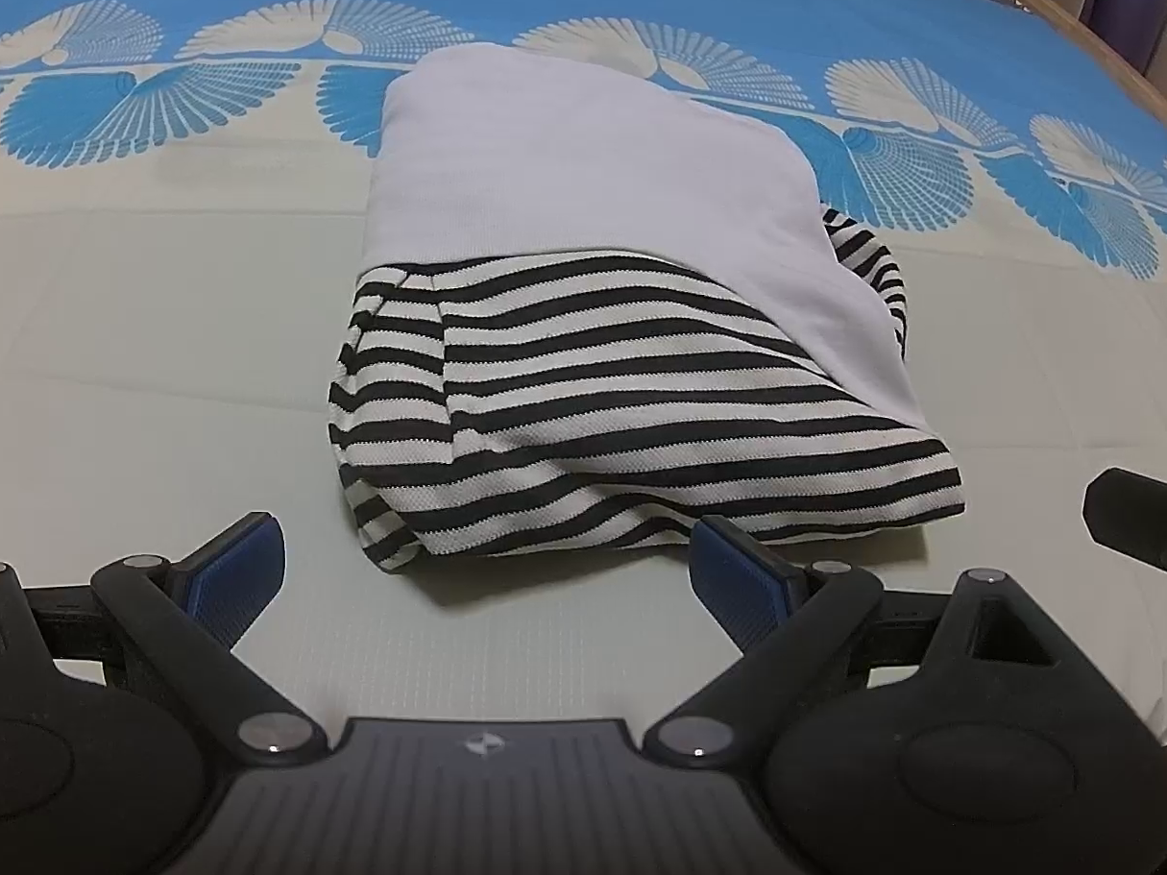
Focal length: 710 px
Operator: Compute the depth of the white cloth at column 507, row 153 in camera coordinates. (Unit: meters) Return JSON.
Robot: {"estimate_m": 0.318}
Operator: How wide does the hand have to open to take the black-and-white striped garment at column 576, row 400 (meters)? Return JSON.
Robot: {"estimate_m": 0.115}
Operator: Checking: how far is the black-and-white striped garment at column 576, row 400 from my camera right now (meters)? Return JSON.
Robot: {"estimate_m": 0.247}
